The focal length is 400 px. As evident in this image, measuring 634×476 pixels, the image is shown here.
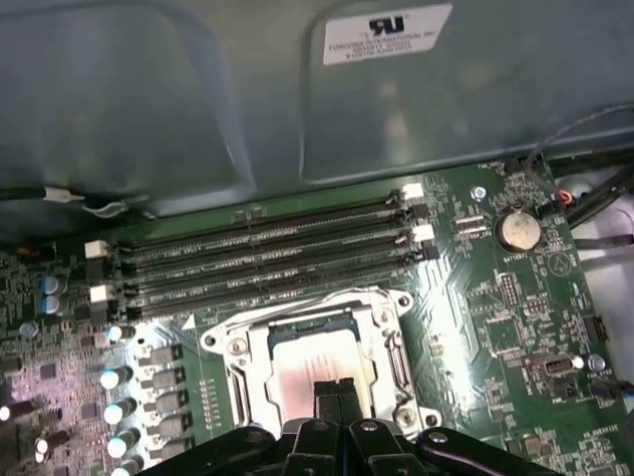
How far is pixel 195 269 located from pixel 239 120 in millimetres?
90

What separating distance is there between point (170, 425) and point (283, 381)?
53 millimetres

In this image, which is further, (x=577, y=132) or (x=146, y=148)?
(x=577, y=132)

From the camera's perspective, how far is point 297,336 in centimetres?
18.2

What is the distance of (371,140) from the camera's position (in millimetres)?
160

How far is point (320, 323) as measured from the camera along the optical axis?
18.6 centimetres

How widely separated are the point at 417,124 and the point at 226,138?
73 mm

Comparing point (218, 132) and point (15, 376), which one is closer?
point (218, 132)

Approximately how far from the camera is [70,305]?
0.608 feet

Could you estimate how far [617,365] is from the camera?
210mm

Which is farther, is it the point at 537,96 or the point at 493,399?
the point at 493,399

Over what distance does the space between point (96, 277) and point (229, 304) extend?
59 millimetres

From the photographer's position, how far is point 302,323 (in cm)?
18.7

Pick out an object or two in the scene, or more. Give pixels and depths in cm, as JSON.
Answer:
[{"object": "cpu cover", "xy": [295, 332], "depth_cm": 18.4}]

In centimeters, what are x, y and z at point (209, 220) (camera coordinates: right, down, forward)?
(-5.3, -0.9, 19.6)

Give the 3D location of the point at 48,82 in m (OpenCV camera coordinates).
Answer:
(-0.064, -0.037, 0.093)

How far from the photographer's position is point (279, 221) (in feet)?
0.646

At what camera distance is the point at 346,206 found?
20.0 cm
